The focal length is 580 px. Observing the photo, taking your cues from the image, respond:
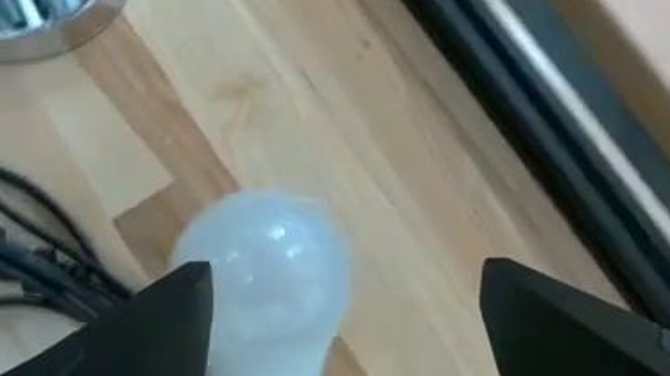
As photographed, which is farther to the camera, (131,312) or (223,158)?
(223,158)

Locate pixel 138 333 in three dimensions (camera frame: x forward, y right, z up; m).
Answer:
(0.072, -0.025, -0.018)

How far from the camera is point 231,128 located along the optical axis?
0.733 ft

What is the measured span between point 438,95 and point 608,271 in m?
0.098

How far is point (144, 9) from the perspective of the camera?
0.228 metres

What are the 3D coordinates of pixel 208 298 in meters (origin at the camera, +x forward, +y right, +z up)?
(0.102, -0.022, -0.019)

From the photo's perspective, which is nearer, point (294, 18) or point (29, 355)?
point (29, 355)

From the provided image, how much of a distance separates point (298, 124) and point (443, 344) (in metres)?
0.100

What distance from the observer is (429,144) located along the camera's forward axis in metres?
0.238

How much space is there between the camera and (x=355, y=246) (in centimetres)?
22.2

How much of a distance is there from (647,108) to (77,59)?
24.3 cm

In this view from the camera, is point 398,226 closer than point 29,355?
No

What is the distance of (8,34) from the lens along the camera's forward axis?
20.0 centimetres

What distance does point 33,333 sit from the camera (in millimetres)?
193

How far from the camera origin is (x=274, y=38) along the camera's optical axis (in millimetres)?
236

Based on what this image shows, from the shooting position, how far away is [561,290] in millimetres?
92

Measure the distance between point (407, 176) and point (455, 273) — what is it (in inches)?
1.64

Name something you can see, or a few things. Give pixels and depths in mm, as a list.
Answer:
- white lightbulb (266,294): 159 mm
